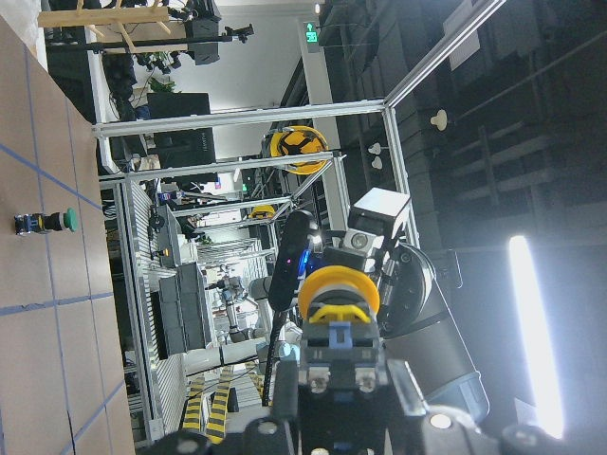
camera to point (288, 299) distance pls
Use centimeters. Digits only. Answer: 36.4
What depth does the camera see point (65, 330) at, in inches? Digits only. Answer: 31.8
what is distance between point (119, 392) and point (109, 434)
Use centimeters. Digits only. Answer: 14.6
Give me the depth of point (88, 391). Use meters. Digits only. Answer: 0.886
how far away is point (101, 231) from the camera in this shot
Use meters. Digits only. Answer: 1.186
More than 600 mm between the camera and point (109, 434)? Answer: Yes.
